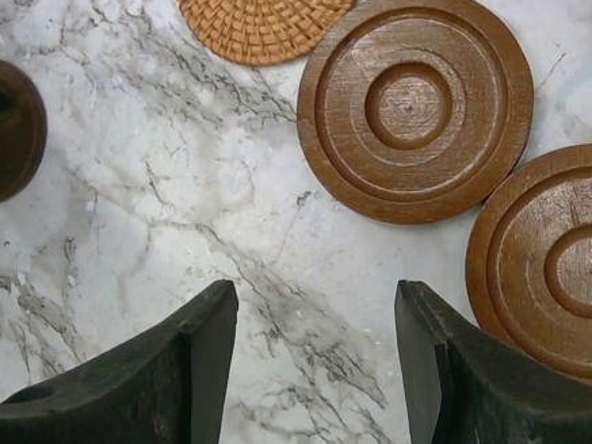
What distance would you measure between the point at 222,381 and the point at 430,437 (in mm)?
55

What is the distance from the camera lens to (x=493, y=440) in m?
0.061

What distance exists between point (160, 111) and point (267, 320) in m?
0.129

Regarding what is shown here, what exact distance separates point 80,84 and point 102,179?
58 millimetres

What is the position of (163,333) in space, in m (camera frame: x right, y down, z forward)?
(-0.025, 0.022, 0.105)

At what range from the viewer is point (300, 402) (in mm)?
274

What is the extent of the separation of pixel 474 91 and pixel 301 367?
159mm

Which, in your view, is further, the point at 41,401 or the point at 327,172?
the point at 327,172

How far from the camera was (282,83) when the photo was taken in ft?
0.905

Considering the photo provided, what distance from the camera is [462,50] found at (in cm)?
23.5

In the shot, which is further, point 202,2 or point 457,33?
point 202,2

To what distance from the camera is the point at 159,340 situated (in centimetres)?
10.1

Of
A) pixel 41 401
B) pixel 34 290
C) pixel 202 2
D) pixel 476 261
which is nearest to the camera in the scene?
pixel 41 401

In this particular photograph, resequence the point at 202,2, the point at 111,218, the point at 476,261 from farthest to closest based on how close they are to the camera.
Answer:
1. the point at 111,218
2. the point at 202,2
3. the point at 476,261

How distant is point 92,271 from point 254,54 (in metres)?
0.156

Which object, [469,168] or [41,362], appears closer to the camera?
[469,168]

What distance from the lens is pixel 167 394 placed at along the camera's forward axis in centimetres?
8.7

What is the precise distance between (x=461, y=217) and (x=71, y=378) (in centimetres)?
19.6

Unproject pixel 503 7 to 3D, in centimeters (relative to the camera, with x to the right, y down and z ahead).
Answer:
(9.5, -9.9, 23.7)

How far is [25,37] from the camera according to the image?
335 mm

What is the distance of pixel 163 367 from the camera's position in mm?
89

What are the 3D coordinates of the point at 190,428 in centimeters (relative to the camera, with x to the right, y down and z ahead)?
(-1.9, 3.8, 10.0)

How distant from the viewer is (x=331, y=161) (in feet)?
0.843
